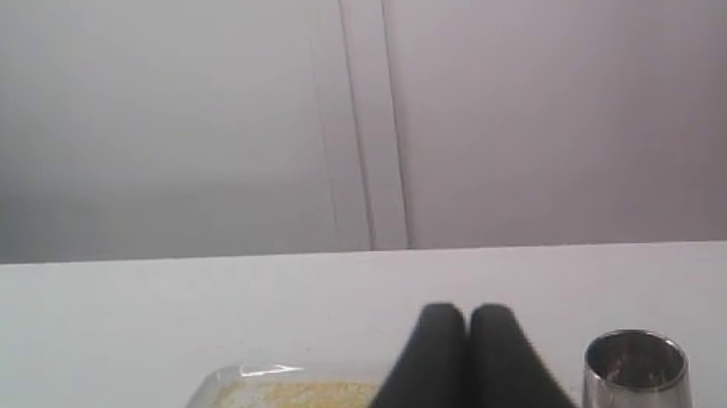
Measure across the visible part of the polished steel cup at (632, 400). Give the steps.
Real size ≈ 7.2 cm
Opposite edges: (583, 400), (690, 400)
Size in pixels = 690 − 583 = 107 px
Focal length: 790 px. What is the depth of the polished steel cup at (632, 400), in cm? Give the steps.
Depth = focal length × real size ÷ size in pixels = 790 × 7.2 ÷ 107 = 53.2 cm
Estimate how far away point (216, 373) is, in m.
0.700
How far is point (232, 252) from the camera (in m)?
1.404
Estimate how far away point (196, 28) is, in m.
1.249
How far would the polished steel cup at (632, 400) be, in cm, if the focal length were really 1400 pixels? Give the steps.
Depth = focal length × real size ÷ size in pixels = 1400 × 7.2 ÷ 107 = 94.2 cm
